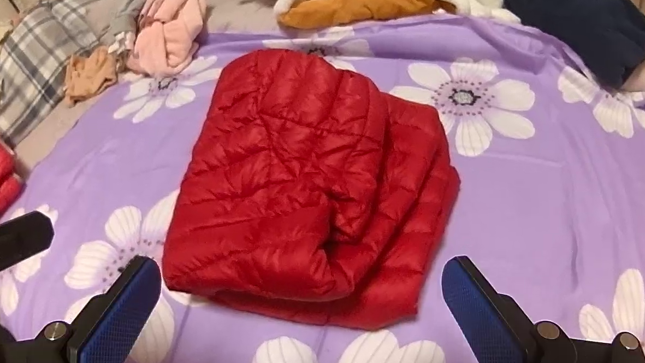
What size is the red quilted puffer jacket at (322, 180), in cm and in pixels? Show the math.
Real span ≈ 22.8 cm
Endpoints: (276, 318), (358, 73)
Apparent span = √((358 - 276)² + (318 - 73)²) = 258 px
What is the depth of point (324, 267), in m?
0.22
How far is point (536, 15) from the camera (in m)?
0.44
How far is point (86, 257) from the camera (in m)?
0.36
